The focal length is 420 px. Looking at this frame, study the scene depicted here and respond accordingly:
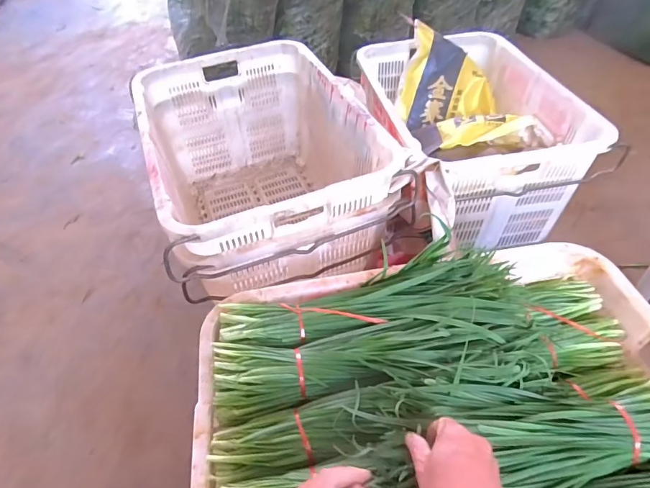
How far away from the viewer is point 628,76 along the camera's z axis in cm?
171.3

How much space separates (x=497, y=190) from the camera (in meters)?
0.966

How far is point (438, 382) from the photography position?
53.9 cm

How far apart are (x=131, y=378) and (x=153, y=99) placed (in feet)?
2.279

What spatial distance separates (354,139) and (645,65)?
156.0cm

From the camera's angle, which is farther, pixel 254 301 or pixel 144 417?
pixel 144 417

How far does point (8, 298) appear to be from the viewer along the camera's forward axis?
104.0 cm

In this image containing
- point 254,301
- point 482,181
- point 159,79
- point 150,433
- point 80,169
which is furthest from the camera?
point 80,169

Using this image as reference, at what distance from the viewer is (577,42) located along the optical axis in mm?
1880

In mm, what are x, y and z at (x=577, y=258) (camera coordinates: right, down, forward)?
(422, 24, 718)

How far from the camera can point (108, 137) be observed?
1.549 meters

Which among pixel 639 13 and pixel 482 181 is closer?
pixel 482 181

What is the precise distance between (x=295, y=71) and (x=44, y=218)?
34.11 inches

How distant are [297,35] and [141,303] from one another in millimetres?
1118

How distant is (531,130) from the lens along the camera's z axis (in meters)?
1.077

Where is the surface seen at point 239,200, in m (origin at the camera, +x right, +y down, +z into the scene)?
(-0.252, -0.127, 1.218)

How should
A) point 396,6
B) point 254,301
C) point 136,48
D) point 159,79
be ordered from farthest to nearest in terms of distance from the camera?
point 136,48
point 396,6
point 159,79
point 254,301

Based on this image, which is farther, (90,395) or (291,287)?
(90,395)

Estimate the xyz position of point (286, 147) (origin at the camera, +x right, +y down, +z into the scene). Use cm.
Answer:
(-12.4, -30.4, 132.7)

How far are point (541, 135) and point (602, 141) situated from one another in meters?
0.161

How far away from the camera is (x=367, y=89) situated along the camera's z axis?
4.021ft

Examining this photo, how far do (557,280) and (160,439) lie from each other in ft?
2.666

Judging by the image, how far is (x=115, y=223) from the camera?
1.264m
